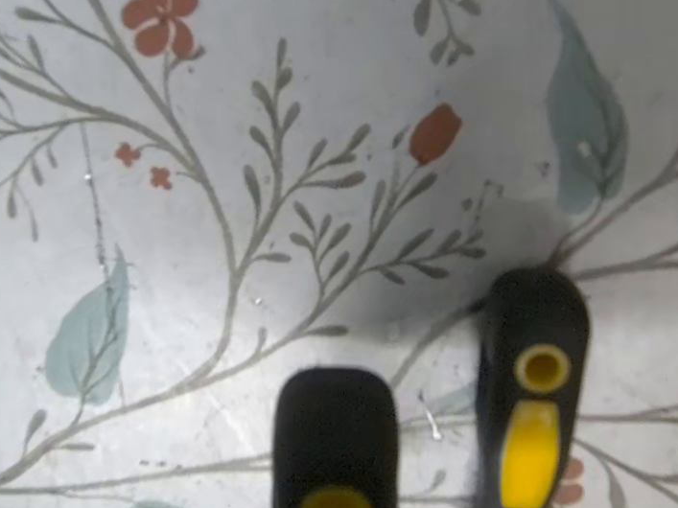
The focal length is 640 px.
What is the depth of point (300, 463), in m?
0.084
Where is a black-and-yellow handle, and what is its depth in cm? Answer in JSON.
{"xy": [532, 355], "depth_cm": 10.0}
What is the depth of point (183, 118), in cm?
11.0
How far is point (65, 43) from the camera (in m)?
0.108
